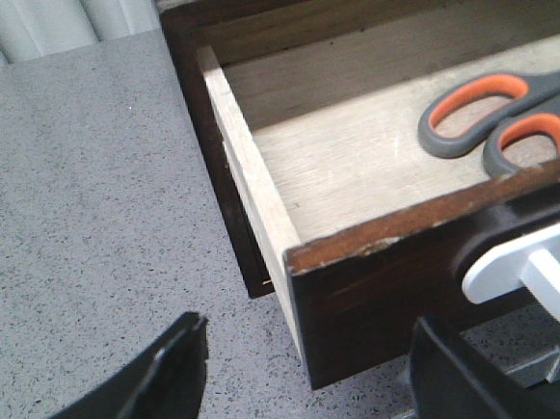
[INFO] closer object to fingertips the white handle vs the drawer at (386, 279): the drawer
